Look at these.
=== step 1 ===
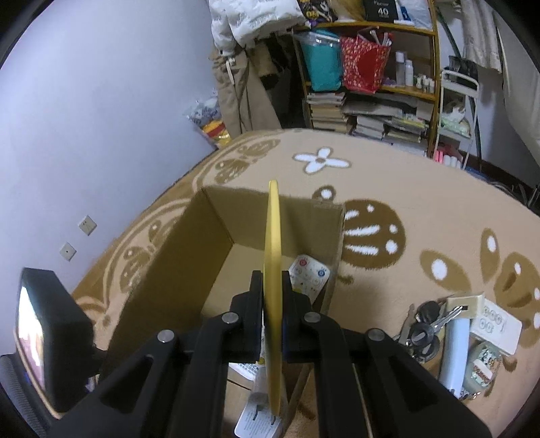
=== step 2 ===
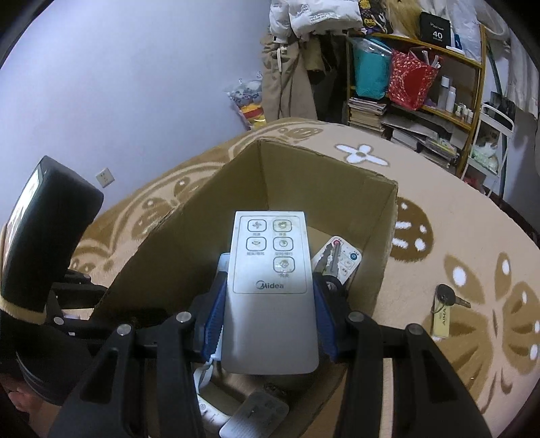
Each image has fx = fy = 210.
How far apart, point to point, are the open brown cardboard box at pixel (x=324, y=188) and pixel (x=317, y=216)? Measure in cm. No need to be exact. 4 cm
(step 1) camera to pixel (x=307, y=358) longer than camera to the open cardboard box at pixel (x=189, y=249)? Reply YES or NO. NO
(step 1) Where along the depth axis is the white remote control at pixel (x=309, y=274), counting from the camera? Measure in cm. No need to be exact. 22 cm
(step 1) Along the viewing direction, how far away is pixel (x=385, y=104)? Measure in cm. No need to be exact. 80 cm
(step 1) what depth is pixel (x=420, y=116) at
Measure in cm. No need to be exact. 73 cm
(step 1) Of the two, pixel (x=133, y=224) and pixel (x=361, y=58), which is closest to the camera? Pixel (x=133, y=224)
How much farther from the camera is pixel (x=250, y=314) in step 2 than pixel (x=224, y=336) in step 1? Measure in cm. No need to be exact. 4 cm
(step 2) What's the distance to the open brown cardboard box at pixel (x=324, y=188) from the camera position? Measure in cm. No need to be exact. 20 cm
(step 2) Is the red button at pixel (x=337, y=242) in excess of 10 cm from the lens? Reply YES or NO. YES
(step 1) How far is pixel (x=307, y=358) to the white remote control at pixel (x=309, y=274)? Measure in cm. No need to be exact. 16 cm
